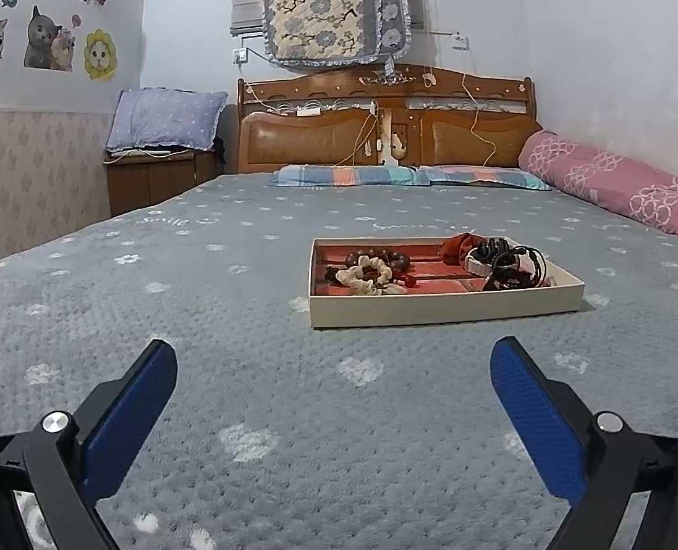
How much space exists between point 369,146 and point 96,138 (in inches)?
60.26

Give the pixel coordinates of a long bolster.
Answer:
(672, 207)

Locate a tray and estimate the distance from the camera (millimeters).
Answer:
(446,303), 388 millimeters

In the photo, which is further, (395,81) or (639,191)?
(395,81)

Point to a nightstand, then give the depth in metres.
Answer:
[152, 176], 1.827 metres

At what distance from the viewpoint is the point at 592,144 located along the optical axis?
144.5 cm

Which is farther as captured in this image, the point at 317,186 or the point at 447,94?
the point at 447,94

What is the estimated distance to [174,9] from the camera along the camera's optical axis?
1.88 meters

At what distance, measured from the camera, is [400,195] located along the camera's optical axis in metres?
1.35

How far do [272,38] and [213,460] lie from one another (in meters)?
2.23

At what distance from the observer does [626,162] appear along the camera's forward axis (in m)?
1.14

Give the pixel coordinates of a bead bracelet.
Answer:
(377,264)

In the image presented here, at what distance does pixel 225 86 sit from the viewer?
6.722 ft

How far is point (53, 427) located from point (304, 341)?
12.13 inches

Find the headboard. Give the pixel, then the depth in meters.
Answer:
(387,124), 1.966 meters

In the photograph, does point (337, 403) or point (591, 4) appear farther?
point (591, 4)

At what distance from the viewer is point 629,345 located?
31.6cm

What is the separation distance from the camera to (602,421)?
0.220 feet

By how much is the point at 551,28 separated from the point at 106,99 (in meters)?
2.59

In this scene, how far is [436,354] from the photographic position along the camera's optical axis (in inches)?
13.35

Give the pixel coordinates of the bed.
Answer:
(208, 337)

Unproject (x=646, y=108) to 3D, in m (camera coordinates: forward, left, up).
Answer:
(1.011, -1.203, 0.598)

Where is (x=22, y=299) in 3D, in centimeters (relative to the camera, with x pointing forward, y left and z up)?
(37.7, 41.6, -4.6)
